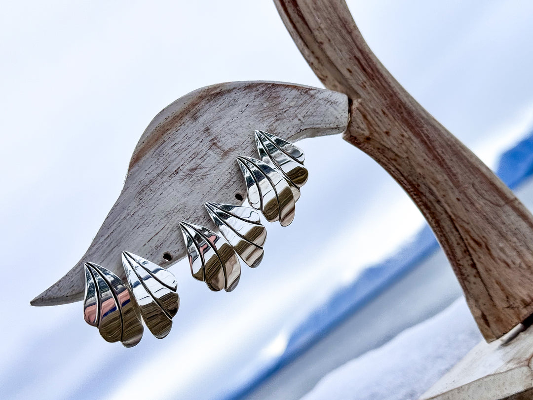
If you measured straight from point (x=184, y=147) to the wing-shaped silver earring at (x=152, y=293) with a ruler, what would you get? 49 millimeters.
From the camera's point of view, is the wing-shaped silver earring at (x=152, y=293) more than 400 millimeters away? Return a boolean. False
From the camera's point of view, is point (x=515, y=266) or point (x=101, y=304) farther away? Point (x=515, y=266).
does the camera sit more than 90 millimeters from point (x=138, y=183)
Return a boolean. True
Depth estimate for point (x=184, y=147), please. 214 millimeters.
